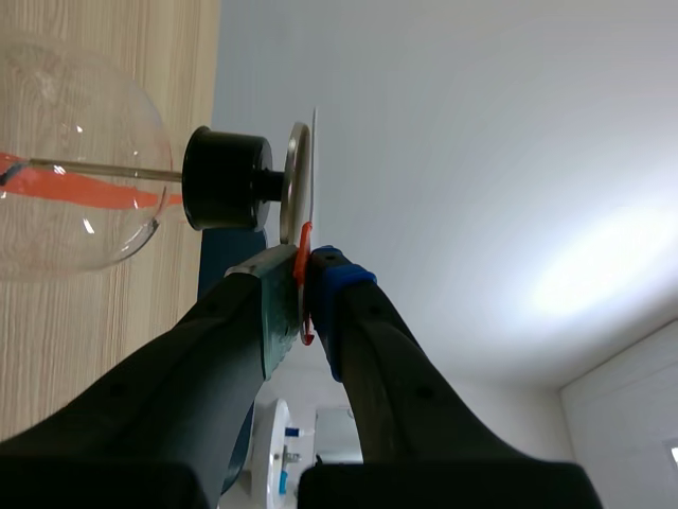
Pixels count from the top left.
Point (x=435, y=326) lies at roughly 2177 mm from the camera.
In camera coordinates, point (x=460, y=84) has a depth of 1068 mm.
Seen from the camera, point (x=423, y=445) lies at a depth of 57 mm.
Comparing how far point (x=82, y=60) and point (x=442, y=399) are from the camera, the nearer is point (x=442, y=399).
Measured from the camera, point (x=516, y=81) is 1058 mm away.
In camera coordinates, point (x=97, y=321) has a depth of 306 mm.
